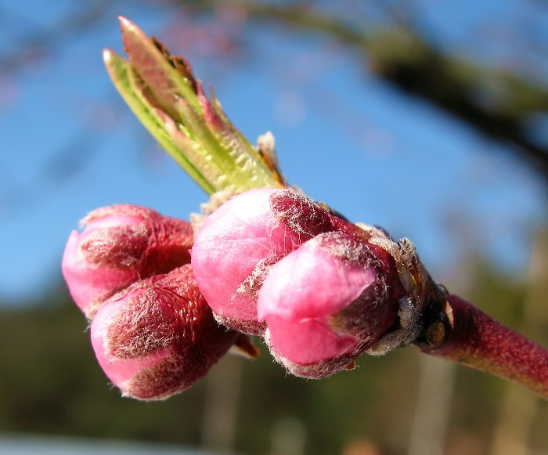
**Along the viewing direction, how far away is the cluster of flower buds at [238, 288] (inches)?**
3.2 inches.

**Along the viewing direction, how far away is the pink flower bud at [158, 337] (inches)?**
3.4 inches.

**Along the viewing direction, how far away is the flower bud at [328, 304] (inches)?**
3.0 inches.

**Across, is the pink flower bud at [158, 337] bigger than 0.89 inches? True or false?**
False.

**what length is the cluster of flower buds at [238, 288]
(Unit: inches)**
1.2 inches.

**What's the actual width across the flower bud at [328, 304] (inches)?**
0.4 inches.

